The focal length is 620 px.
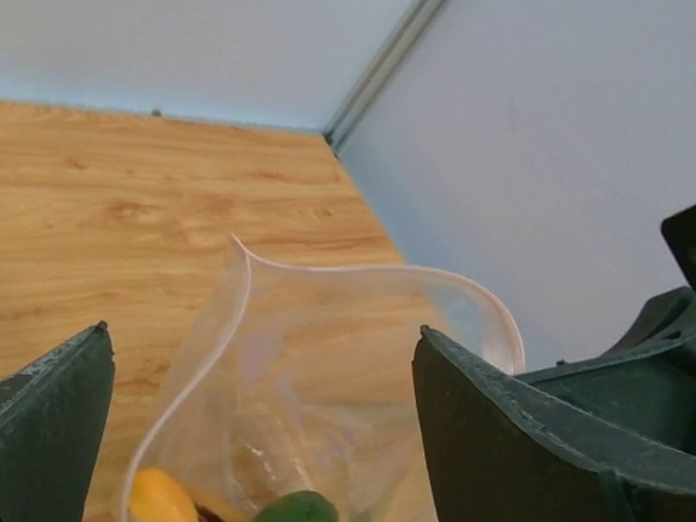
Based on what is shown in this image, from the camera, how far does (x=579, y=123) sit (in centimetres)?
73.2

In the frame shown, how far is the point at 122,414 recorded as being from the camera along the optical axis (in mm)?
454

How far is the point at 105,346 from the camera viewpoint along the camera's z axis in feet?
0.433

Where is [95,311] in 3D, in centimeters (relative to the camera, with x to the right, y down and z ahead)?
(-21.3, 4.2, 49.8)

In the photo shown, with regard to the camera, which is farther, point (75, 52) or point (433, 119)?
point (433, 119)

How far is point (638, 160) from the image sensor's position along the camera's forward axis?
69.3 cm

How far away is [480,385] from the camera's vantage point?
110 millimetres

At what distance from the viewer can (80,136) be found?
2.055 feet

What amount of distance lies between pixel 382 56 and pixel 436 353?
812mm

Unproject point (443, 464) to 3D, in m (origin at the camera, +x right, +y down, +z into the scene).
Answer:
(0.019, 0.041, 0.127)

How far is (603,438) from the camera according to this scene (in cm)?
9.0

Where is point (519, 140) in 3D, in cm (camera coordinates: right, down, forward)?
(20.4, -14.5, 78.0)

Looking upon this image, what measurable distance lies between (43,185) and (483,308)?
1.544 ft

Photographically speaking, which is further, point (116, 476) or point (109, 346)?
point (116, 476)

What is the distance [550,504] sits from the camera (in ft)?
0.272

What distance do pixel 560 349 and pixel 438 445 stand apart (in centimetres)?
67.0

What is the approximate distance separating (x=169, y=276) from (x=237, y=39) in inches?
12.73

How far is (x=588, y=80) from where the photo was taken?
2.373ft

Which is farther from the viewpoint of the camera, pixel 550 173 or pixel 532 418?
pixel 550 173

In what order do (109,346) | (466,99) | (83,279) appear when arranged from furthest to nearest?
(466,99)
(83,279)
(109,346)

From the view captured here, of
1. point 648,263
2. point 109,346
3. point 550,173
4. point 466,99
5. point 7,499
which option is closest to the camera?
point 7,499

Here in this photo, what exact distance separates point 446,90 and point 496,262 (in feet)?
0.778

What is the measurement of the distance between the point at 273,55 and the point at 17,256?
1.414 ft
